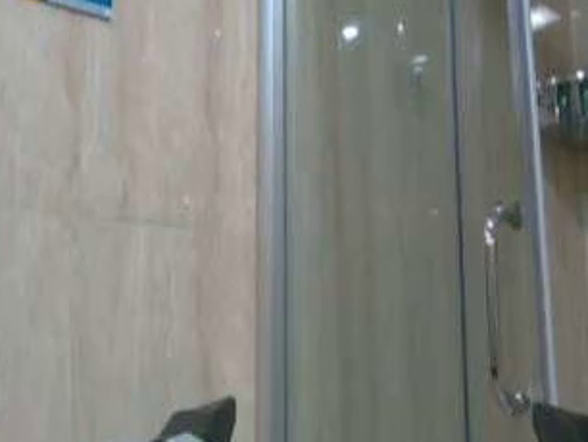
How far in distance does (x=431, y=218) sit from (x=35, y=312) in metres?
0.479

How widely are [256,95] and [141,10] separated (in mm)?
189

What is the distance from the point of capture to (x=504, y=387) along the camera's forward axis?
57.9 centimetres

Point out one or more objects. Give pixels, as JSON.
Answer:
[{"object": "glass door", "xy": [385, 125]}]

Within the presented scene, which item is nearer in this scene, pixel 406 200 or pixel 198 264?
pixel 406 200

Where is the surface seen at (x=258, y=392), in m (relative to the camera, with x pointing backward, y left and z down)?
(-0.899, 0.046, 0.183)

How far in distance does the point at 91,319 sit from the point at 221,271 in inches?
7.20

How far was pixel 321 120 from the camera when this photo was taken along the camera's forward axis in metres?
0.955

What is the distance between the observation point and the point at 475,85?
648 millimetres

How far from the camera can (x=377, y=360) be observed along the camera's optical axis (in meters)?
0.748

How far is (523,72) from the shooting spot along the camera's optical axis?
2.029 feet

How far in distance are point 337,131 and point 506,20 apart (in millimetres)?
333

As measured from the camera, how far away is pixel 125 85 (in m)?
0.871

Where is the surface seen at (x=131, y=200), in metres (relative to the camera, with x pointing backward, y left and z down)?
(-0.855, 0.211, -0.021)

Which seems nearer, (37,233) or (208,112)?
(37,233)

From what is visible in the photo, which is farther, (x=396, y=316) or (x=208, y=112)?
(x=208, y=112)

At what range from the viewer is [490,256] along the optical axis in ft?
1.969

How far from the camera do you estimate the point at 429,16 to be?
72.3 centimetres
